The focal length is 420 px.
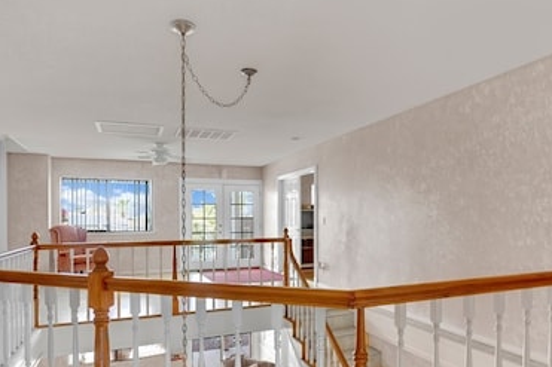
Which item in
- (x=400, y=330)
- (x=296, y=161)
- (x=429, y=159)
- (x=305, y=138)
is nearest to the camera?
(x=400, y=330)

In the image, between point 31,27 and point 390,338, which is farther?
point 390,338

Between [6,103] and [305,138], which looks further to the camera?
[305,138]

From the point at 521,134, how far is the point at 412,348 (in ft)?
7.77

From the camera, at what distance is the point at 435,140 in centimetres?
420

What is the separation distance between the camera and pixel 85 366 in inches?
235

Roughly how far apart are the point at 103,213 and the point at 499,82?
7.57m

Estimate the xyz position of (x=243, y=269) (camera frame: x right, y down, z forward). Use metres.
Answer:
(-0.69, 1.88, 8.97)

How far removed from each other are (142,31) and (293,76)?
4.19 ft

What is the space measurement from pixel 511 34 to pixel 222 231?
296 inches

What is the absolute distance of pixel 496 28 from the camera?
107 inches

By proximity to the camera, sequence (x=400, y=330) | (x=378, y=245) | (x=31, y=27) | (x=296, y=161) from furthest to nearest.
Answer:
1. (x=296, y=161)
2. (x=378, y=245)
3. (x=31, y=27)
4. (x=400, y=330)

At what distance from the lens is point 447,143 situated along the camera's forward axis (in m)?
4.04

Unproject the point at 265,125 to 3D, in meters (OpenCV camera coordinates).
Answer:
(-0.12, -0.71, 5.39)

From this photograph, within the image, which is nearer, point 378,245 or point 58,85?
point 58,85

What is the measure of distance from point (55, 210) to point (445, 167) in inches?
287

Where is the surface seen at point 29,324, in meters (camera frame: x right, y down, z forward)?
(-1.23, 0.71, 2.10)

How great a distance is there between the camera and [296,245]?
25.9 ft

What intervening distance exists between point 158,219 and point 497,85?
7.07 metres

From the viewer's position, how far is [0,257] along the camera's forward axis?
359cm

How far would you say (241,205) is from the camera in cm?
968

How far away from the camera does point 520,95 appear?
130 inches

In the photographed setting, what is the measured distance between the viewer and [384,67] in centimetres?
341
